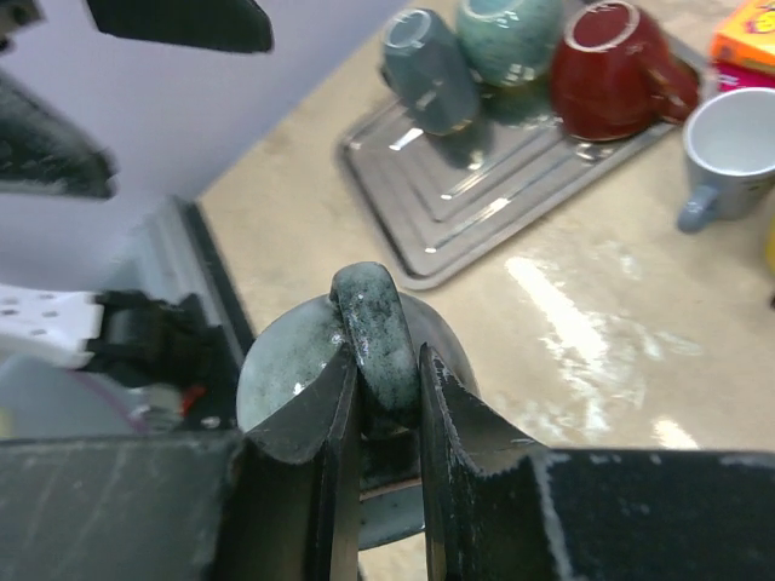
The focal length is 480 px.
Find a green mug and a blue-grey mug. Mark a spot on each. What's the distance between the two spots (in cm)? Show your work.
Green mug: at (509, 36), depth ≈ 45.4 cm
Blue-grey mug: at (430, 73), depth ≈ 46.7 cm
Gap in the image plane ≈ 8.1 cm
Depth gap = 46.7 - 45.4 = 1.3 cm
Straight-line distance = √(gap in the image plane² + depth gap²) = √(8.1² + 1.3²) = 8.2 cm
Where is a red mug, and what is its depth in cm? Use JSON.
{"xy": [612, 67], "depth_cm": 39.3}
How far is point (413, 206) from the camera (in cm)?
52.6
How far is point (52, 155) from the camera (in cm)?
10.3
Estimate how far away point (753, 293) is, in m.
0.357
